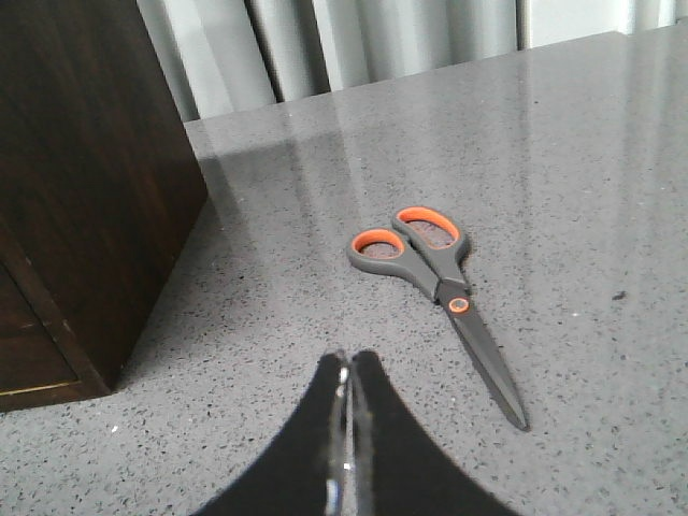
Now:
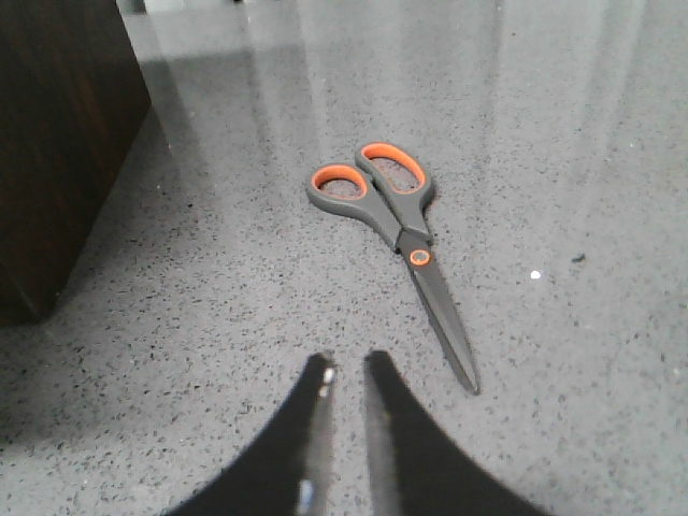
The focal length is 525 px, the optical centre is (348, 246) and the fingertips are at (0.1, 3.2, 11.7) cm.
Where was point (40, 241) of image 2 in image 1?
[109, 316]
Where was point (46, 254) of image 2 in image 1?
[114, 327]
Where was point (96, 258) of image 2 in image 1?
[157, 330]
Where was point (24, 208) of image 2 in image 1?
[95, 286]
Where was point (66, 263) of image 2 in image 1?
[131, 336]
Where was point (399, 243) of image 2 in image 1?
[438, 294]
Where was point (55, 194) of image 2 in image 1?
[122, 274]
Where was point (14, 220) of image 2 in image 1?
[87, 297]
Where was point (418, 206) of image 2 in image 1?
[454, 259]
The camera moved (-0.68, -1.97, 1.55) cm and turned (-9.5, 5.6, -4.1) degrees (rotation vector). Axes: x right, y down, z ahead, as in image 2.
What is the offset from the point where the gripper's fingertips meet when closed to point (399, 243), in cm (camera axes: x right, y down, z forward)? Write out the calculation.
In image 1: (438, 294)
Lens distortion: small
With the camera's turn undone = (438, 294) rotated by (9.5, -5.6, 4.1) degrees = (385, 211)
Shift in y = 211 - 243 = -32 px
Pixels from centre = 211 - 246 = -35 px
Depth = (focal length · move down - pixels from centre · move ahead) / shift = (525 · (-1.97) - (-35) · 1.55) / (-32) = (-1034.25 - (-54.25)) / (-32) = -980 / (-32) = 30.6 cm
Right of the camera = (x - centre x) · depth / focal length = (399 - 348) · 30.6 / 525 = 3.0 cm
Down from the camera = (y - centre y) · depth / focal length = (243 - 246) · 30.6 / 525 = -0.2 cm
Offset = (right, down, depth) - fingertips = (3.0, -0.2, 30.6) - (0.1, 3.2, 11.7) = (2.9, -3.4, 18.9) cm
Between the fingers? no
